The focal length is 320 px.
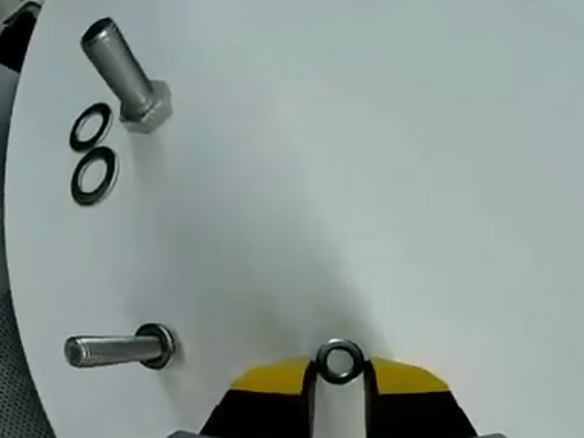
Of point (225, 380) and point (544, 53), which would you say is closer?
point (225, 380)

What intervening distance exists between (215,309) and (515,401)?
0.485 ft

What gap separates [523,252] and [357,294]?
87mm

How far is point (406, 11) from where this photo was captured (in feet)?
0.614

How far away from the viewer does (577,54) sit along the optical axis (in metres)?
0.172

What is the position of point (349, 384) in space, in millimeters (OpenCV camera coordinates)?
(23, 70, 123)

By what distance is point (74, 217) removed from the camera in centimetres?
15.7

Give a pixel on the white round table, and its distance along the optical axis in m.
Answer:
(457, 111), 0.158 m

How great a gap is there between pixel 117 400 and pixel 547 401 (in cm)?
21.4

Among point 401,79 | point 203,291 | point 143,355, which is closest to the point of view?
point 143,355

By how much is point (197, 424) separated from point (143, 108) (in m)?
0.158

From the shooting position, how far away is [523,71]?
16.6 cm

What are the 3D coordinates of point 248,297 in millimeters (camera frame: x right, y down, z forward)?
(-19, 34, 137)

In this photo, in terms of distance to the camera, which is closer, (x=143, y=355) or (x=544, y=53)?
(x=143, y=355)

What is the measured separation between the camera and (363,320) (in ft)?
0.426

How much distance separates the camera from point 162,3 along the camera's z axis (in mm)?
214

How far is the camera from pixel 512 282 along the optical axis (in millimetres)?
128

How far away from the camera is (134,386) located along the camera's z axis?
0.419 feet
